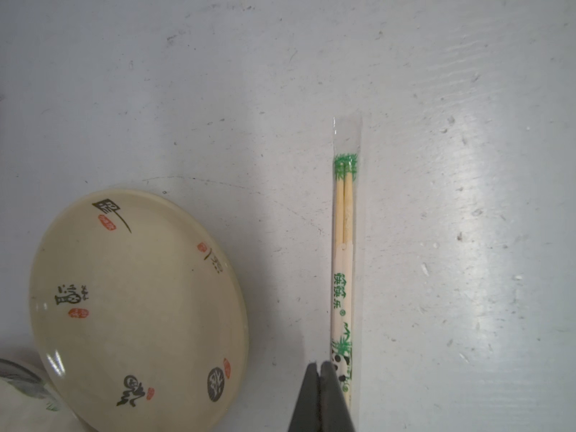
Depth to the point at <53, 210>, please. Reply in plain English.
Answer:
The point at <53, 210> sits about 7.3 inches away.
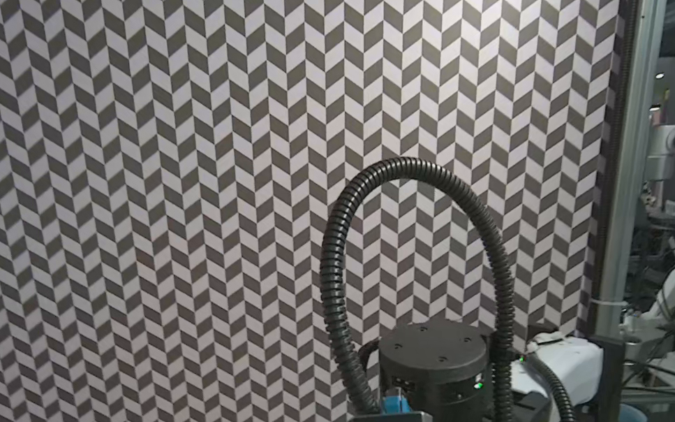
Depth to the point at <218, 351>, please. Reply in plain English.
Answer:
The point at <218, 351> sits about 26.0 inches away.
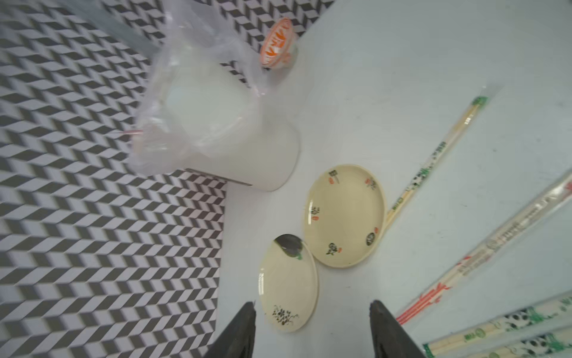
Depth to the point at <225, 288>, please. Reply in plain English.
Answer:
The point at <225, 288> sits about 19.9 inches away.
